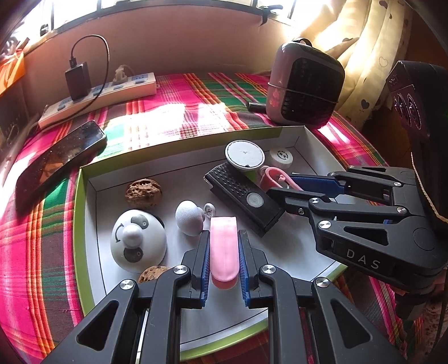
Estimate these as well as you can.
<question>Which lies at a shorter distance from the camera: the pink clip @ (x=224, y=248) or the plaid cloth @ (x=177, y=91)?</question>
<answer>pink clip</answer>
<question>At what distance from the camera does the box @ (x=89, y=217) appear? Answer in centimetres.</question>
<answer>10.6</answer>
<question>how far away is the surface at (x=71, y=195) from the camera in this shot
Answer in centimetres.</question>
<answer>12.9</answer>
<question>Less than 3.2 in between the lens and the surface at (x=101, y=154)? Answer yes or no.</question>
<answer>no</answer>
